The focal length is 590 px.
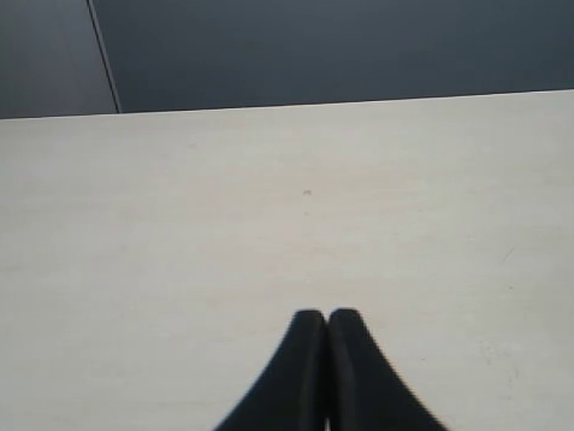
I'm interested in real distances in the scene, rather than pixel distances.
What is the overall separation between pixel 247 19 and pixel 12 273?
575 millimetres

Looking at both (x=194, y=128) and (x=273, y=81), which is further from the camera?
(x=273, y=81)

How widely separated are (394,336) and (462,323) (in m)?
0.05

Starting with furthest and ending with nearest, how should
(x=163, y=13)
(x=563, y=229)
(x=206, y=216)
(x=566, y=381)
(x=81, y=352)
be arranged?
(x=163, y=13)
(x=206, y=216)
(x=563, y=229)
(x=81, y=352)
(x=566, y=381)

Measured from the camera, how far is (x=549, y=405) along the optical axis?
0.33m

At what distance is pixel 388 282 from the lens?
1.414 ft

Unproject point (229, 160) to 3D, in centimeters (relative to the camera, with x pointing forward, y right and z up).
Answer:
(61.1, -5.9, 5.6)

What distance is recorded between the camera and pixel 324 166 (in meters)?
0.59

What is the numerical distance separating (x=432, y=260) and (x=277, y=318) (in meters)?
0.13

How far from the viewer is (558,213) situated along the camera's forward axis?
0.49 m

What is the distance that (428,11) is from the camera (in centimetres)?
89.3

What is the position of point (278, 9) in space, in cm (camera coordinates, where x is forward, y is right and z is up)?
(90.3, -1.3, 31.6)

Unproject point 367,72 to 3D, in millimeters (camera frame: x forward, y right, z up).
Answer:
(954, 131, 233)

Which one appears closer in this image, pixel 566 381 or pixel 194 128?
pixel 566 381

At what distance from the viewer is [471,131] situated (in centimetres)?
62.5

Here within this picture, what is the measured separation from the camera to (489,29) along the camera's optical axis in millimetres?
905

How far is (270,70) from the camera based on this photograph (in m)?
0.96

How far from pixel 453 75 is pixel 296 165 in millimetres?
478

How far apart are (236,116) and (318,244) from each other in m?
0.28

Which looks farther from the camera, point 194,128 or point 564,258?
point 194,128

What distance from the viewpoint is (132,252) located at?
1.608 feet

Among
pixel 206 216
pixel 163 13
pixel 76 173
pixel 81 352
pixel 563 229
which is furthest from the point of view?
pixel 163 13

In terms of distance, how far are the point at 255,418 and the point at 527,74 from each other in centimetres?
98.7
